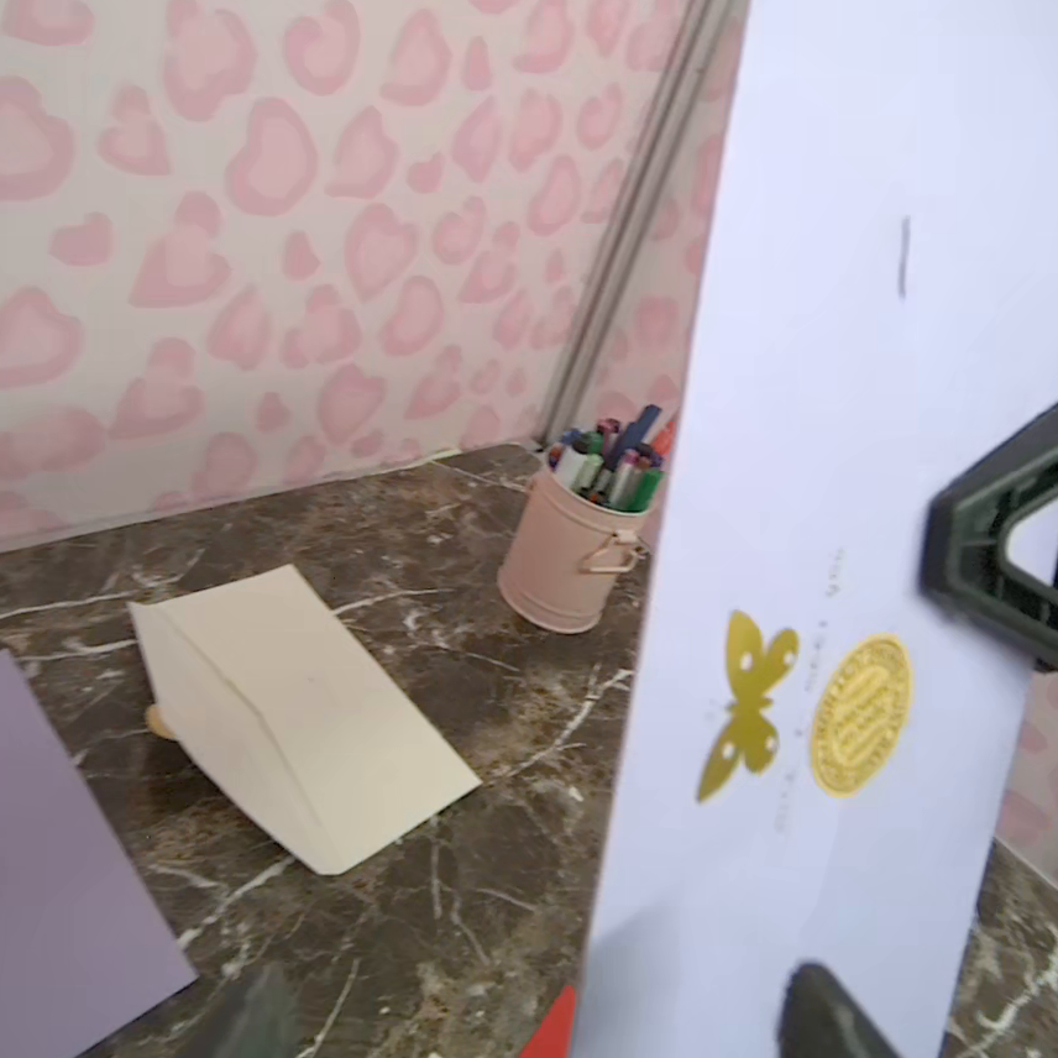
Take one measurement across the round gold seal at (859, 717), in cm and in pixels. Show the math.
Actual size ~ 2.6 cm
Edge pixels: (832, 794), (890, 635)
Apparent size = sqrt((890 - 832)**2 + (794 - 635)**2) = 169 px
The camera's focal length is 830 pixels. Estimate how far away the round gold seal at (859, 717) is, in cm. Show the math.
Depth = focal length * actual size / apparent size = 830 * 2.6 / 169 = 12.8 cm
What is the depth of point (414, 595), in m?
0.65
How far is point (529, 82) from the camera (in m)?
0.69
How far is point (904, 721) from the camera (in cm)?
14.3
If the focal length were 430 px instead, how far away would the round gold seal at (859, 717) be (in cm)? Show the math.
Depth = focal length * actual size / apparent size = 430 * 2.6 / 169 = 6.6 cm
